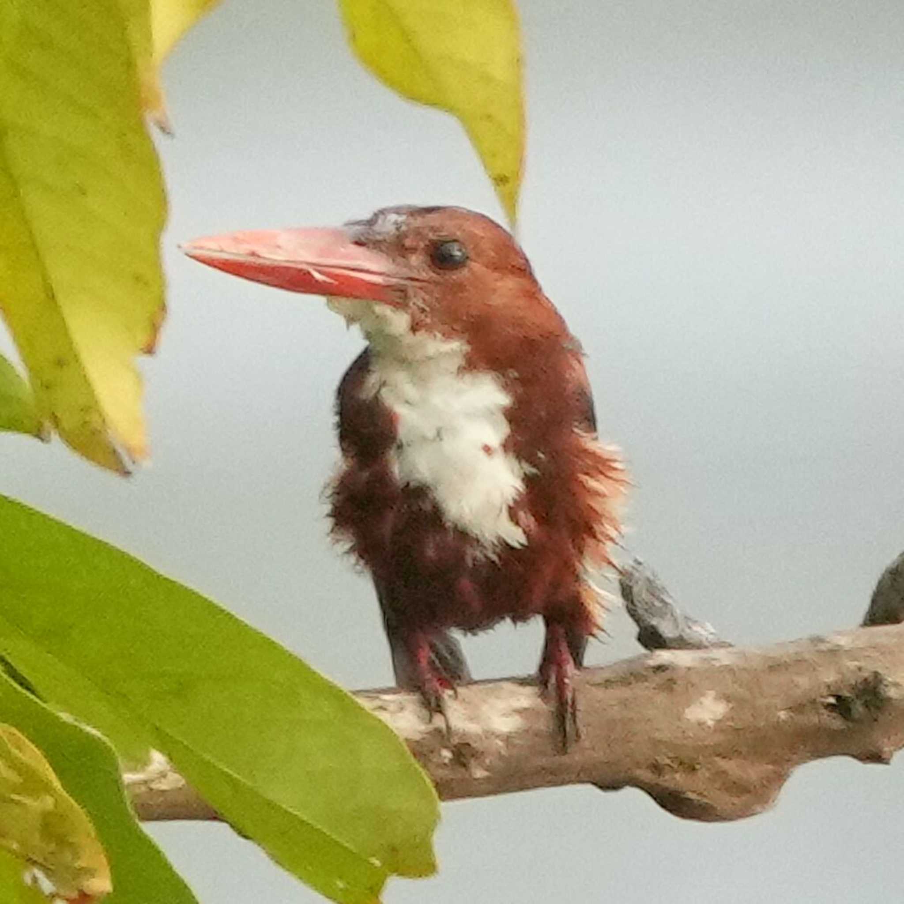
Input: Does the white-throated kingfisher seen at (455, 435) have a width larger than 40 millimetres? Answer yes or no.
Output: Yes.
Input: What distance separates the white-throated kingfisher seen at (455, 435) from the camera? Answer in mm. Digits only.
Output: 528
